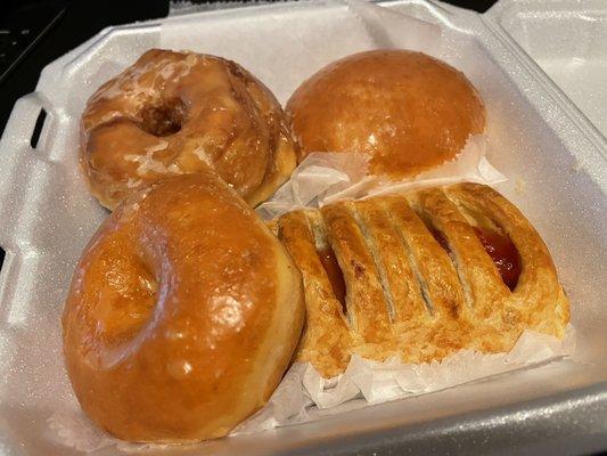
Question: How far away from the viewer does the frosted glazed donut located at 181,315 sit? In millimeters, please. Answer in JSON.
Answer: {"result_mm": 325}

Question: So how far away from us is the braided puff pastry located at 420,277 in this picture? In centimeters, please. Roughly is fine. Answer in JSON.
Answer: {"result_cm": 37}

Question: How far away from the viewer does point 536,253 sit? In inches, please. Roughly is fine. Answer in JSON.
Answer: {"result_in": 15}

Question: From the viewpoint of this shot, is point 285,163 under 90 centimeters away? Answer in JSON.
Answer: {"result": true}

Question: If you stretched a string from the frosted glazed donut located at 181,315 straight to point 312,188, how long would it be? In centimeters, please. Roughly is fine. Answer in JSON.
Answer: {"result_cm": 11}

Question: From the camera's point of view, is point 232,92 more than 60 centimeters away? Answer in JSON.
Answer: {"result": false}

